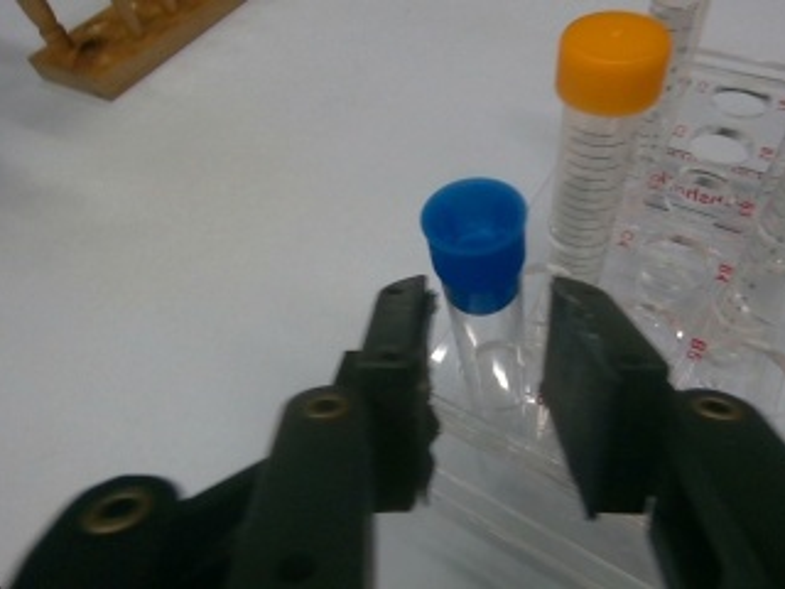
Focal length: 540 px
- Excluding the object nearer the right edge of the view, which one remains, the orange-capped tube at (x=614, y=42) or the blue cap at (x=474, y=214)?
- the blue cap
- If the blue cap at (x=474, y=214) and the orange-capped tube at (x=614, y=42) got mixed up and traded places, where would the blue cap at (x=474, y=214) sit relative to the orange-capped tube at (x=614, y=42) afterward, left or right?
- right
